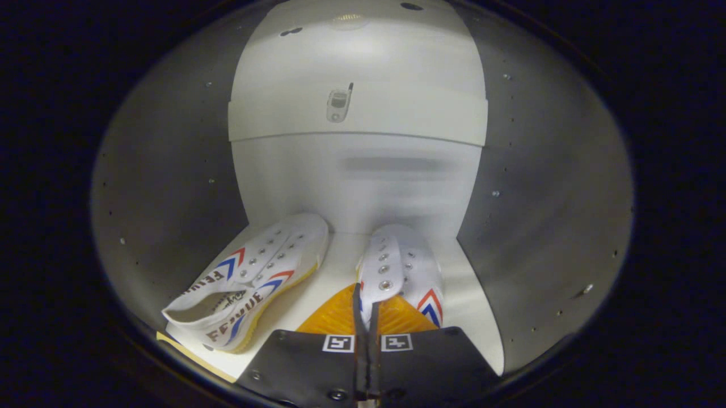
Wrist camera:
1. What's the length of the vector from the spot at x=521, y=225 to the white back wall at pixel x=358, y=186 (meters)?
Roughly 0.191 m in a straight line.
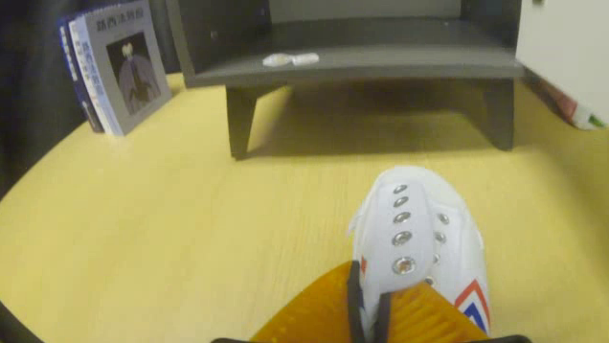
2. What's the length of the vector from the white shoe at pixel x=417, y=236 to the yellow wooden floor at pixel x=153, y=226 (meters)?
Roughly 0.284 m in a straight line.
